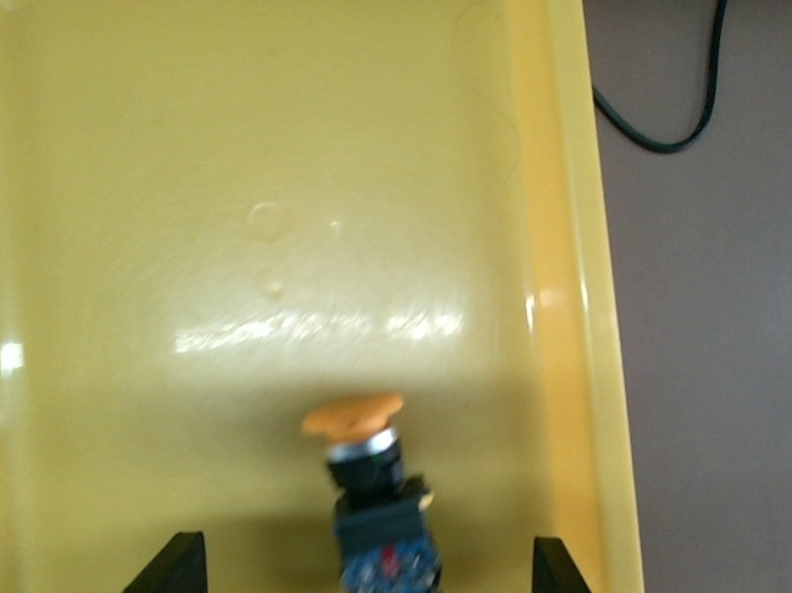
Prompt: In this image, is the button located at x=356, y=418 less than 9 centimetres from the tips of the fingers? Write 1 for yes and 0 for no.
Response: 1

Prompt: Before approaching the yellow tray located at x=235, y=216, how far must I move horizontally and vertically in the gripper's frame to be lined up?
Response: left by 6.1 centimetres, up by 10.6 centimetres

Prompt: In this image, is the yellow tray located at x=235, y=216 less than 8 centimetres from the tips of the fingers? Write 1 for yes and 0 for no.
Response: 0

